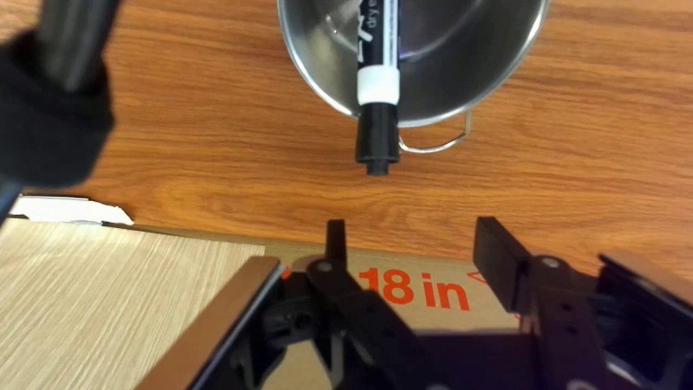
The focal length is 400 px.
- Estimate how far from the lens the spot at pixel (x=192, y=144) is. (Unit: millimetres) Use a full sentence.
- Along the camera's viewing axis, the spot at pixel (x=192, y=144) is 269 millimeters out.
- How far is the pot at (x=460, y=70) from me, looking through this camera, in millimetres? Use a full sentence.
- The picture puts the pot at (x=460, y=70) at a depth of 178 millimeters.
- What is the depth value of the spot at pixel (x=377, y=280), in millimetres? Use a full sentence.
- From where the picture was taken, the spot at pixel (x=377, y=280) is about 310 millimeters away.
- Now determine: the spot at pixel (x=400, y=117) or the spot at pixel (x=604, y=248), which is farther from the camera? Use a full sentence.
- Given the spot at pixel (x=400, y=117) and the spot at pixel (x=604, y=248), the farther one from the lens is the spot at pixel (x=604, y=248).
